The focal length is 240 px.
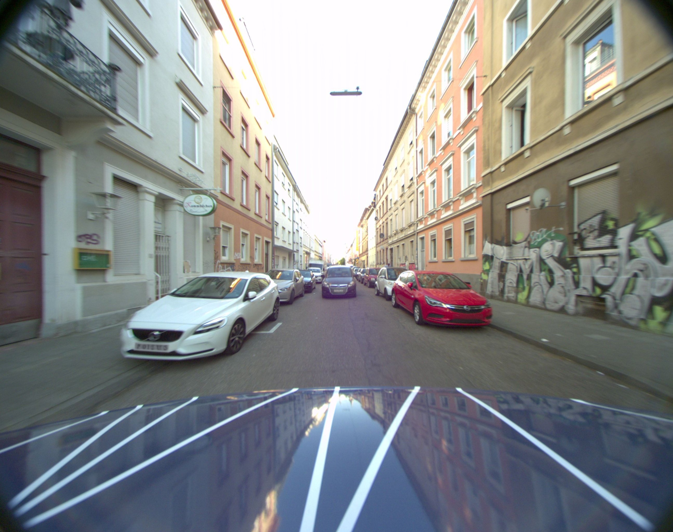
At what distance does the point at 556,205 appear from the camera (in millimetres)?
6792

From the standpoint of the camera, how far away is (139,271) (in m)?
6.78

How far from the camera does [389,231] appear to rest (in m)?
30.1

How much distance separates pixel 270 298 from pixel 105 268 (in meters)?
3.78

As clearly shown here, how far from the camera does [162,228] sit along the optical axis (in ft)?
26.5

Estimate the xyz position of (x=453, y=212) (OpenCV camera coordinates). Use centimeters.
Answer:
(632, -306, 1285)

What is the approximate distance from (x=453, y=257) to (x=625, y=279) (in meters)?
7.90

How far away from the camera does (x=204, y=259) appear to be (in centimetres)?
988

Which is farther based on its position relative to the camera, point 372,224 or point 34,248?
point 372,224

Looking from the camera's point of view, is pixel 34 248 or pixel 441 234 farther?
pixel 441 234

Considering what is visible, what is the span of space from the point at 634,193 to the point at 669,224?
34.4 inches

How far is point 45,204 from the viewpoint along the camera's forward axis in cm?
462

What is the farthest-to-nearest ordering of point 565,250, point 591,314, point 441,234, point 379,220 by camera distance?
1. point 379,220
2. point 441,234
3. point 565,250
4. point 591,314

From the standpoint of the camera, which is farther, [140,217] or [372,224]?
[372,224]

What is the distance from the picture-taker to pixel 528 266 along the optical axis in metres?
7.86

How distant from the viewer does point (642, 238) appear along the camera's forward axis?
485 cm

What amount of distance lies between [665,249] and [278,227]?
21.4 meters

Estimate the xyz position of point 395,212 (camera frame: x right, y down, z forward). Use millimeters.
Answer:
(6441, -6245, 26538)

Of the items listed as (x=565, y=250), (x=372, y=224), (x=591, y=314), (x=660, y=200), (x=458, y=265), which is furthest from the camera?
(x=372, y=224)

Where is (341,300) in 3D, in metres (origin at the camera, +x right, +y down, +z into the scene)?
(0.17, 1.55, 11.58)

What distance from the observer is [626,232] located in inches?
202

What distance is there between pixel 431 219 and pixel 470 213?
497cm

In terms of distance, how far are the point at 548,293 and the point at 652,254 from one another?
2611mm
